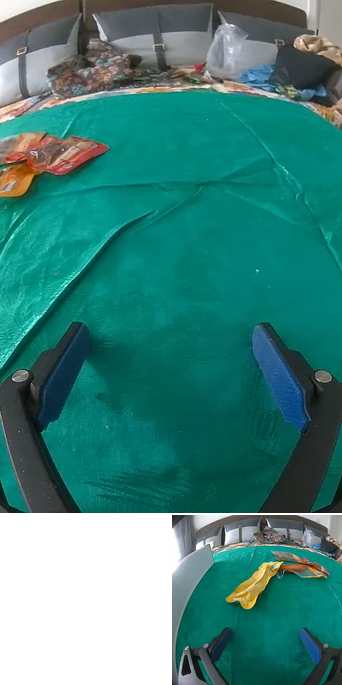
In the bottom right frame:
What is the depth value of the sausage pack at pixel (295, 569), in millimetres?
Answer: Depth: 186 mm.
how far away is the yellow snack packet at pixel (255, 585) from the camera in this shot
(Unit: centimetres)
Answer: The yellow snack packet at pixel (255, 585) sits about 13.9 cm away.
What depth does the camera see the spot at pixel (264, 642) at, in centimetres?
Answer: I'd estimate 10.0 cm.
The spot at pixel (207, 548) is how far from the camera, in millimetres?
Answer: I'd estimate 233 mm.
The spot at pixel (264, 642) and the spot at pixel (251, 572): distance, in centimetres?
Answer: It comes to 17.8 cm.
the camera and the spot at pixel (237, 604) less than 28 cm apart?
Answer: Yes.
